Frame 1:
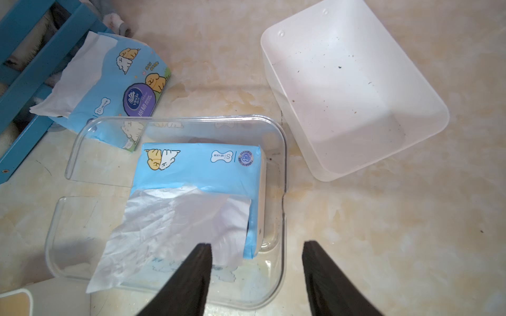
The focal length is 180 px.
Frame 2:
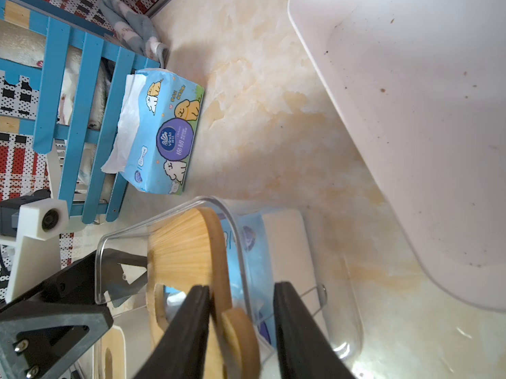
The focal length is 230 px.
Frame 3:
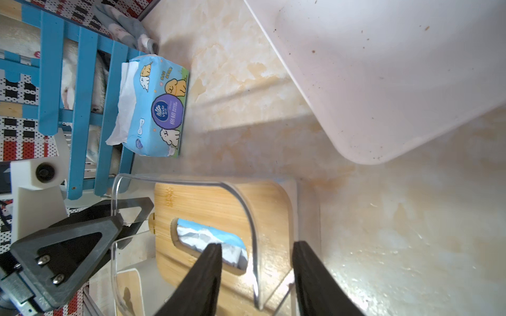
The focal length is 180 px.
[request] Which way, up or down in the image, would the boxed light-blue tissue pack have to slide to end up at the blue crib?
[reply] up
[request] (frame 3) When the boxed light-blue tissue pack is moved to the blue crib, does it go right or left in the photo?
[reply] left
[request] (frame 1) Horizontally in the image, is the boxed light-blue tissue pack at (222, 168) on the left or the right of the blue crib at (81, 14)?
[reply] right
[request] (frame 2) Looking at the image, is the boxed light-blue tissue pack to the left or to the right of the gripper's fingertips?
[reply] left
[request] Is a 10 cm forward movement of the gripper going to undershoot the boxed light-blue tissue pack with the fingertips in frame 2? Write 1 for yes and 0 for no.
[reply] 1
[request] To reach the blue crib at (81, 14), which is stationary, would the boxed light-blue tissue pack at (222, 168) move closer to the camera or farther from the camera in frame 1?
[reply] farther
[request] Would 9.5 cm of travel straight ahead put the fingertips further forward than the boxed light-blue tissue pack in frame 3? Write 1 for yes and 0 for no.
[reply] 0
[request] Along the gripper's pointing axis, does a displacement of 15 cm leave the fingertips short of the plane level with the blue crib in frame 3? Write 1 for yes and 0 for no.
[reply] 1
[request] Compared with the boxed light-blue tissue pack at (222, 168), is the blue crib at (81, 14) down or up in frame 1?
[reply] up
